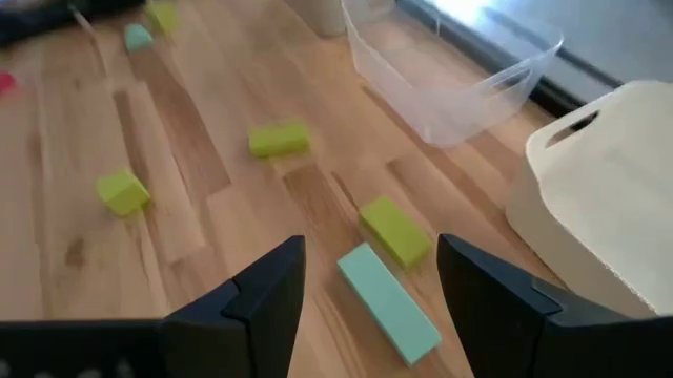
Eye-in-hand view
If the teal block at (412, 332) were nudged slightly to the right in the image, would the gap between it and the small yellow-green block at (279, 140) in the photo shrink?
no

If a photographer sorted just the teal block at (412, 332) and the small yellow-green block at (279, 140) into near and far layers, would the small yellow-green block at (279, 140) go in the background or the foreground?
the background

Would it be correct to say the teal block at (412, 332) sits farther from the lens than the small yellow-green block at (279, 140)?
no

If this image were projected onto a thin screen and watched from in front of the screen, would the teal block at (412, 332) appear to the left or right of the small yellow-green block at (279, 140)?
right

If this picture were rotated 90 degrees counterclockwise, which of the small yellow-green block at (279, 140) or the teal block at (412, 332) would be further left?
the small yellow-green block

